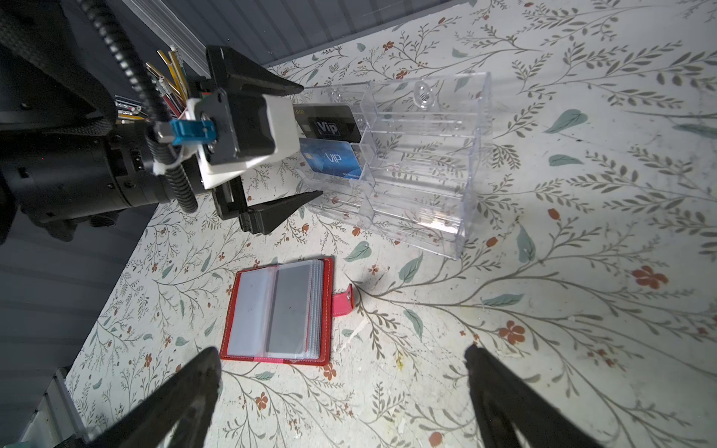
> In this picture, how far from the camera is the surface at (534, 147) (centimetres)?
23.2 cm
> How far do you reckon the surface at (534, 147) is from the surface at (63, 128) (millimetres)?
350 mm
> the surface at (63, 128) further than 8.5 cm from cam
Yes
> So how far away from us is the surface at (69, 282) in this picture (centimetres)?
51.1 cm
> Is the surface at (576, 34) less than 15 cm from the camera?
No
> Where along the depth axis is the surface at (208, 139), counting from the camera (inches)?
5.5 in
